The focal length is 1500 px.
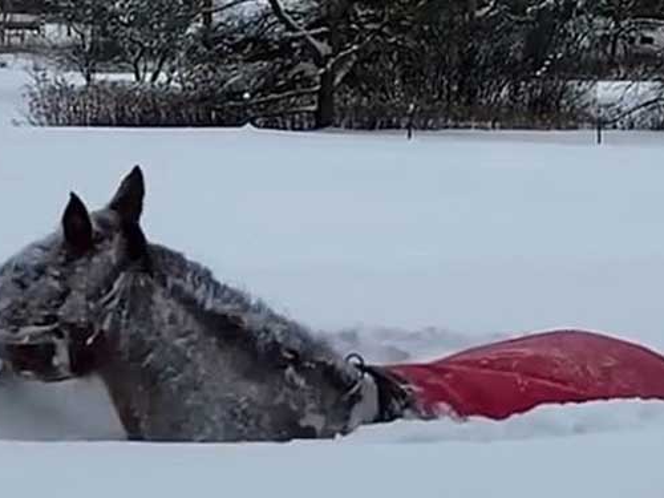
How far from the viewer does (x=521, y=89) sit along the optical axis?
72.0ft

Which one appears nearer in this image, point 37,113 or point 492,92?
point 37,113

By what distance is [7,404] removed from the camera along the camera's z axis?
10.5ft

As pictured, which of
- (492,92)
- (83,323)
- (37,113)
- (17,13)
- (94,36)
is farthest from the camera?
(17,13)

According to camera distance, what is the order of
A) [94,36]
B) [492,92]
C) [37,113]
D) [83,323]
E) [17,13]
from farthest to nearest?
[17,13], [94,36], [492,92], [37,113], [83,323]

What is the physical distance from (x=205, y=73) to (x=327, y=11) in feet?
6.38

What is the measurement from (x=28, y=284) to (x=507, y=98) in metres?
19.1

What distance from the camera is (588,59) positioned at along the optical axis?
22545 mm

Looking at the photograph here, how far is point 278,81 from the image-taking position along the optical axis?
20.3 m

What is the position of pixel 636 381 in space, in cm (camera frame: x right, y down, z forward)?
(72, 31, 352)

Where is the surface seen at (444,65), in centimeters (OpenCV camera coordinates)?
(159, -260, 2134)

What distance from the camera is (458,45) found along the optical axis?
21.5 meters

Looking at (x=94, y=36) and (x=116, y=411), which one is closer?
(x=116, y=411)

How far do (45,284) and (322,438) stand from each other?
0.65 m

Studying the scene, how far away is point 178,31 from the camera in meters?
22.4

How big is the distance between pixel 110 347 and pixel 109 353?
1cm

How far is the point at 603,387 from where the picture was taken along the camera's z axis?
347 cm

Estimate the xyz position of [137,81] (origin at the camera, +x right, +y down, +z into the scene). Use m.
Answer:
(-3.01, -2.59, 23.35)

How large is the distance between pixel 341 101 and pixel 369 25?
109 cm

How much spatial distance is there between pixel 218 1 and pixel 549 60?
4977 millimetres

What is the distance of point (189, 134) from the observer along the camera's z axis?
13.8 meters

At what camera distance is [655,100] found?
21768mm

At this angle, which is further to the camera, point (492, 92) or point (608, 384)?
point (492, 92)
